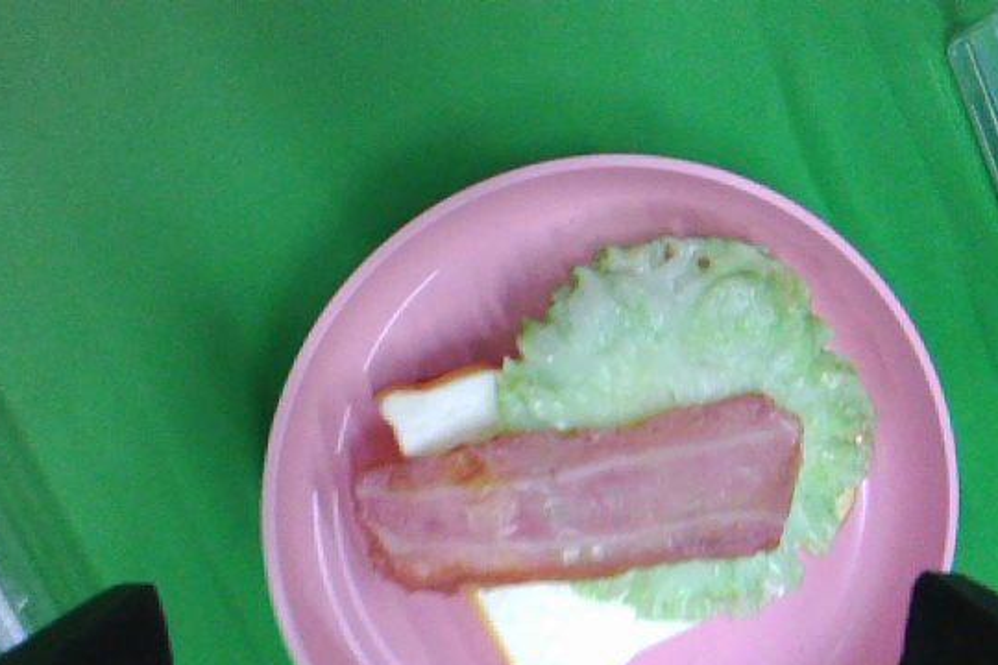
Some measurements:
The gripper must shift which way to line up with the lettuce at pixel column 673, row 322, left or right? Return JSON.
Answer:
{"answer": "right"}
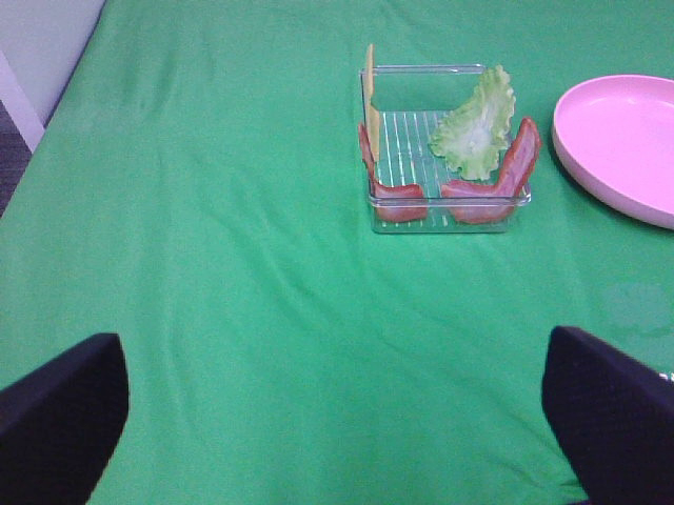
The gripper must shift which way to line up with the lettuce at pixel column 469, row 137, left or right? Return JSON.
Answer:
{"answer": "right"}
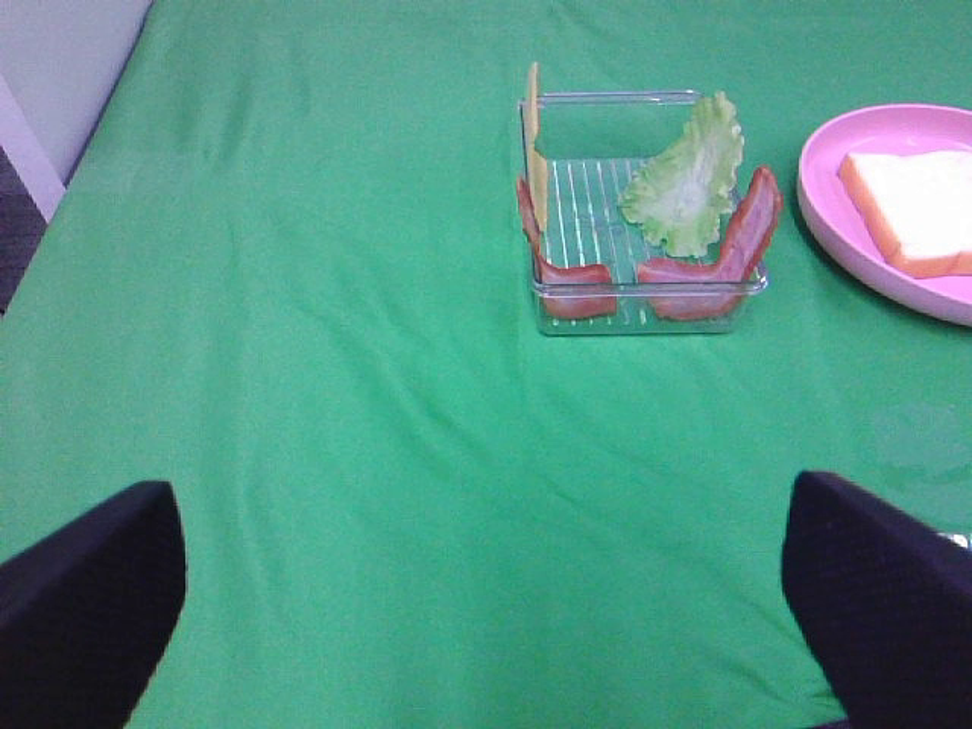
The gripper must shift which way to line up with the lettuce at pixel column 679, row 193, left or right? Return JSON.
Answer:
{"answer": "right"}
